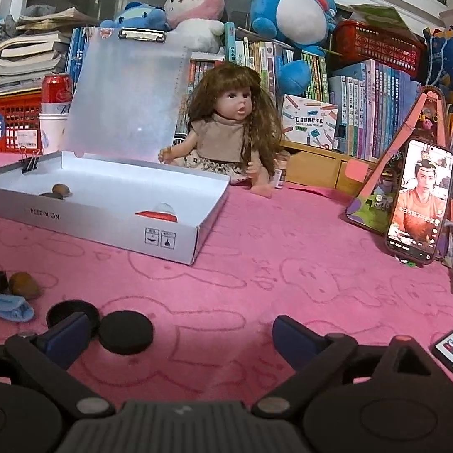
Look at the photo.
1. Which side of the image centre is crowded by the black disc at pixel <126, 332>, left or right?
left
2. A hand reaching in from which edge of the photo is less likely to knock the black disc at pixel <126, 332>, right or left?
right
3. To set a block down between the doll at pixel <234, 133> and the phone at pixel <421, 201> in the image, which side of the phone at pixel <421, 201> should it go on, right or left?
left
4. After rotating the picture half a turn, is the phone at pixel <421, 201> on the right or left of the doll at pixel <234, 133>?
left
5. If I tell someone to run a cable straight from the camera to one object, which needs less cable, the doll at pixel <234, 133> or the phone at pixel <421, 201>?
the phone
